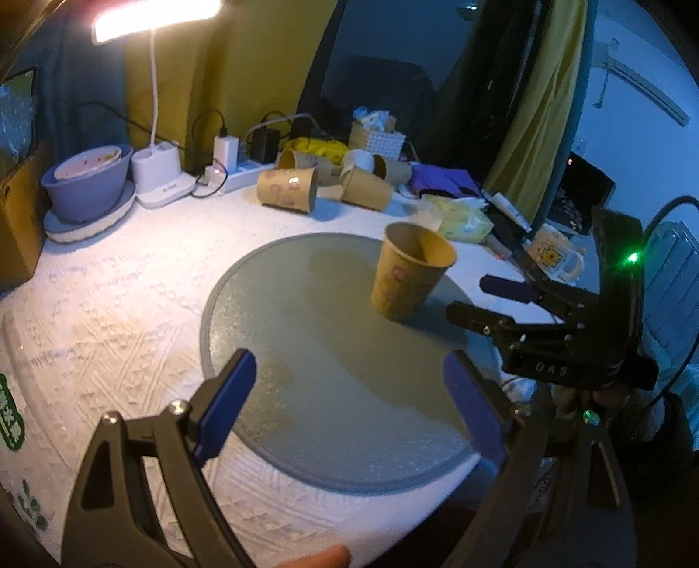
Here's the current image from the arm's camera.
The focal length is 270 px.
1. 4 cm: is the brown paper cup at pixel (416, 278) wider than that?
Yes.
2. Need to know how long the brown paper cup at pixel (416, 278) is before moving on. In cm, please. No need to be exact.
10
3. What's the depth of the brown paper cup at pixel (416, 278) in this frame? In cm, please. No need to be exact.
23
